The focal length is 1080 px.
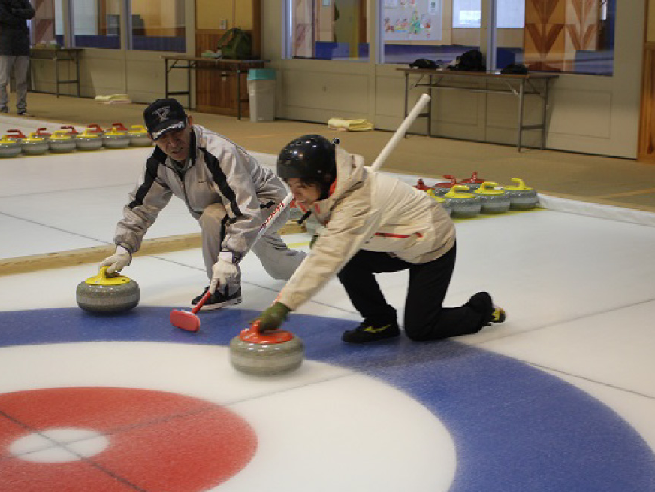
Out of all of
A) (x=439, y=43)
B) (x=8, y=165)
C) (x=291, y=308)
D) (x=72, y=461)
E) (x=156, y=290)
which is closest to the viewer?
(x=72, y=461)

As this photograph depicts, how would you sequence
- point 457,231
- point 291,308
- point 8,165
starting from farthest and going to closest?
point 8,165 > point 457,231 > point 291,308

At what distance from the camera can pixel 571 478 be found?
3370 millimetres

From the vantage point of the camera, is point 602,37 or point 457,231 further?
point 602,37

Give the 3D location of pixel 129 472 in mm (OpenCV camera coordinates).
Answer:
(-627, 715, 3412)

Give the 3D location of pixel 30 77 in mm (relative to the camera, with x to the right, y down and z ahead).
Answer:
(-5581, -3168, 20231)

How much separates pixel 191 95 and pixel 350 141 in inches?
191

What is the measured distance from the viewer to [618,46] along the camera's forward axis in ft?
35.6

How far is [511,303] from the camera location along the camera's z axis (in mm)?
5516

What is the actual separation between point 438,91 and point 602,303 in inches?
302

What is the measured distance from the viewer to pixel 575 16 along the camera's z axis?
11.2 metres

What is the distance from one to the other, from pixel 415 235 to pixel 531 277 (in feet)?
5.38

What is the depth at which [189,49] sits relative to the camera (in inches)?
652

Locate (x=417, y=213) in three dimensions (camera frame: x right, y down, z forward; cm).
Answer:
(39, -14, 467)

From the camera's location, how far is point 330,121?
1373cm

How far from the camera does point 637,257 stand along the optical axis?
6.63 m

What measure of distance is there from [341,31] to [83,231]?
747 cm

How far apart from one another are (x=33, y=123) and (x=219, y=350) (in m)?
10.2

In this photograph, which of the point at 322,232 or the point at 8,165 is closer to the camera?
the point at 322,232

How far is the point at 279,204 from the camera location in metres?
5.53

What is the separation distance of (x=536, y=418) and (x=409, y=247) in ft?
3.49

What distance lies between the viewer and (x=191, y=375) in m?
4.40

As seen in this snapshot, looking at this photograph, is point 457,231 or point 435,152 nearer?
point 457,231
